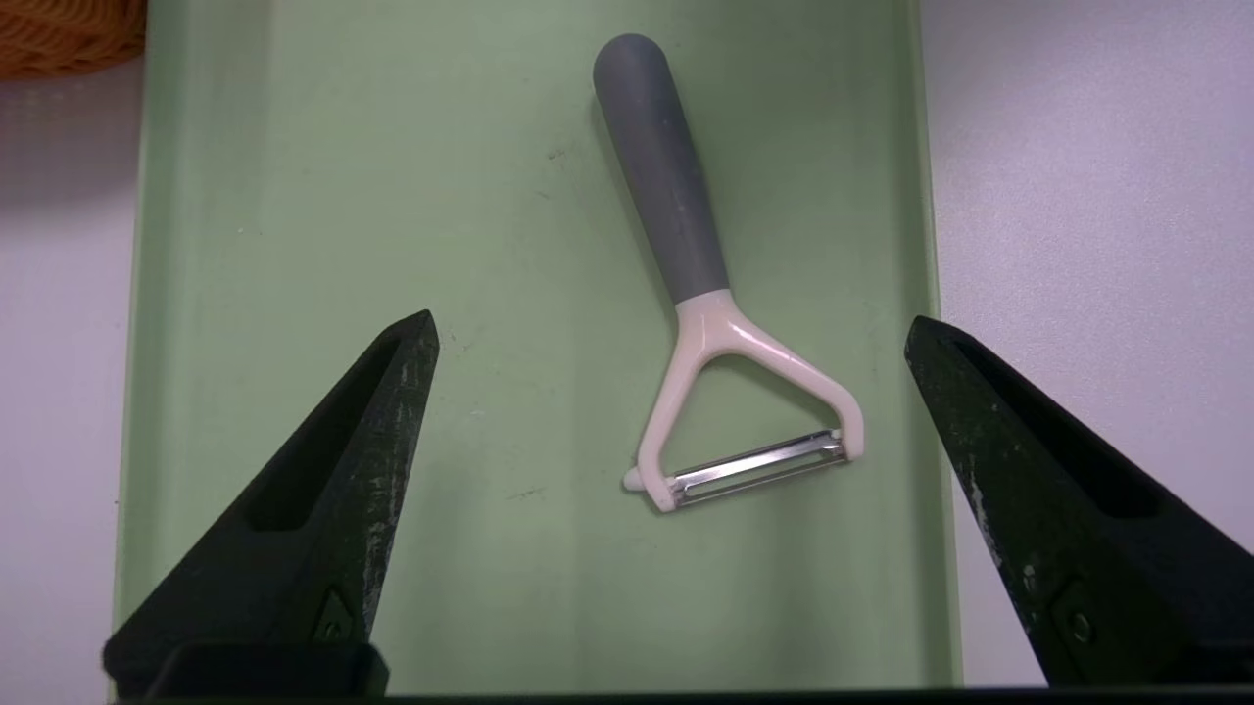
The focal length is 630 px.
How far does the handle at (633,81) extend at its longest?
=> 81 millimetres
